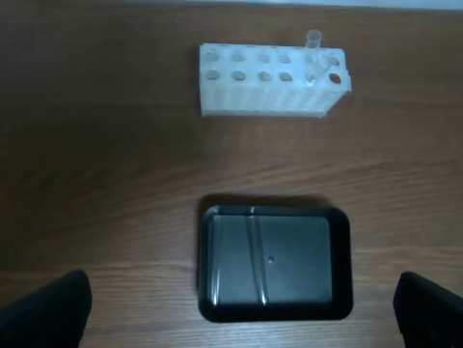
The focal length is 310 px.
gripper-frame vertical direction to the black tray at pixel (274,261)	down
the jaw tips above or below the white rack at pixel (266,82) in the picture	below
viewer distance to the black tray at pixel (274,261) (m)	0.408
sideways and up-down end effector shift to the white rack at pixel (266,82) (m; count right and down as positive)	[0.011, -0.006]
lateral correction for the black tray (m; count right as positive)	0.029
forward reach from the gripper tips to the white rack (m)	0.308
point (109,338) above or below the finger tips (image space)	below
